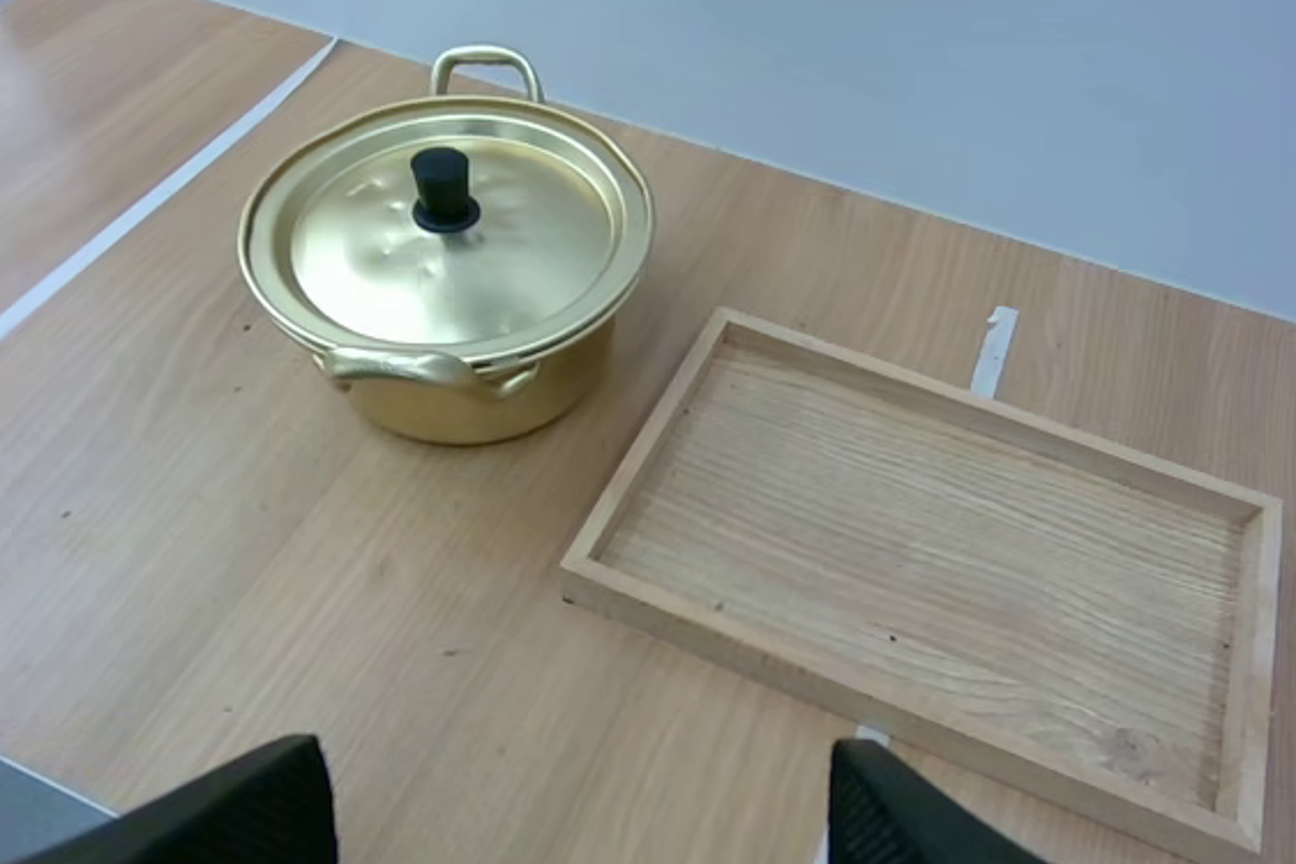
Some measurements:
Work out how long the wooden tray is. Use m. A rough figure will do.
0.26
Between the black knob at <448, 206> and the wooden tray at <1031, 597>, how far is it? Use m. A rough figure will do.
0.28
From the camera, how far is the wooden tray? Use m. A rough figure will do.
0.36
